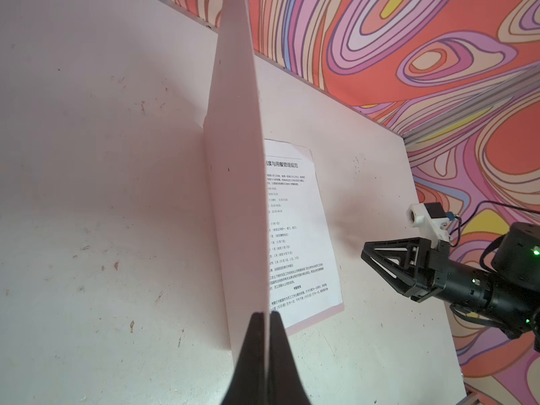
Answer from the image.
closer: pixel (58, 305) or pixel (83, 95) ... pixel (58, 305)
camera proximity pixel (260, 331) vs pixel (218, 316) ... pixel (260, 331)
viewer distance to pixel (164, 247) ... 28 cm
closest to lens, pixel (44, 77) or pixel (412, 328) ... pixel (44, 77)
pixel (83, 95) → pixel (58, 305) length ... 23 cm
